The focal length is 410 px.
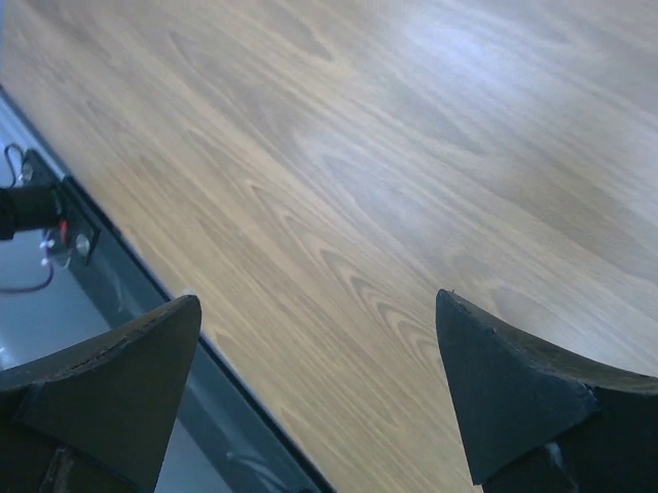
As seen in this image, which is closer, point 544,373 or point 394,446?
point 544,373

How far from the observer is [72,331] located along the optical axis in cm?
63.6

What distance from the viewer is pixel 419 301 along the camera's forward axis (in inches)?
11.84

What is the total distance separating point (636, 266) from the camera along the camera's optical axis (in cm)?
22.3

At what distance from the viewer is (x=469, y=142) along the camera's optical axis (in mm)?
260

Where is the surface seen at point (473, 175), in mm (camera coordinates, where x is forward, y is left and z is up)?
(263, -92, 48)

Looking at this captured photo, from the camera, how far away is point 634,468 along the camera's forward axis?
0.056 m

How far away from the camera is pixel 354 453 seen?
14.34 inches

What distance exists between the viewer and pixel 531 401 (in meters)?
0.078

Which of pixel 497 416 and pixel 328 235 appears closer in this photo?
pixel 497 416

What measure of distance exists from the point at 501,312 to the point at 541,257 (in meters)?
0.046

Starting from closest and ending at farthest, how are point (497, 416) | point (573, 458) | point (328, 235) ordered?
point (573, 458)
point (497, 416)
point (328, 235)

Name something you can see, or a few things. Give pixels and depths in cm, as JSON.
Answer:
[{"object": "wooden table", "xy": [411, 154], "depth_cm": 28.3}]

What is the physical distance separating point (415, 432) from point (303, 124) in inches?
10.38

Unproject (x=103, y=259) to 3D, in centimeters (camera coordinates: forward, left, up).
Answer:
(54.3, 30.7, -1.3)

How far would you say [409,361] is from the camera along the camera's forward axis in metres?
0.315

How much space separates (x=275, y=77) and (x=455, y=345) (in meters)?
0.283

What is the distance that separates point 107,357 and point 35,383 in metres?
0.018
